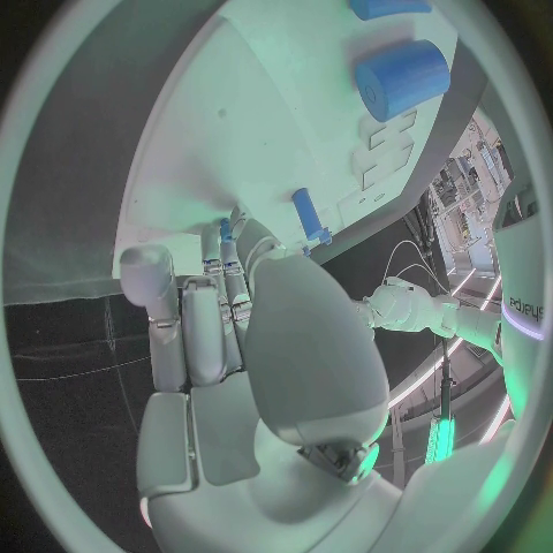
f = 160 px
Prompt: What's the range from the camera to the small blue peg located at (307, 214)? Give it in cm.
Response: 13.2 centimetres.

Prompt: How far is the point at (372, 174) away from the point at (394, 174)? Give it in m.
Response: 0.107 metres.

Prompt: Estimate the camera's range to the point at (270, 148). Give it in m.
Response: 0.098 metres.

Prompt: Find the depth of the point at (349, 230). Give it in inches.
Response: 16.3 inches.

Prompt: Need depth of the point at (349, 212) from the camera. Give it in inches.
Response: 10.0 inches.

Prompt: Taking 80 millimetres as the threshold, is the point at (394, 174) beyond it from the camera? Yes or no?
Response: Yes.

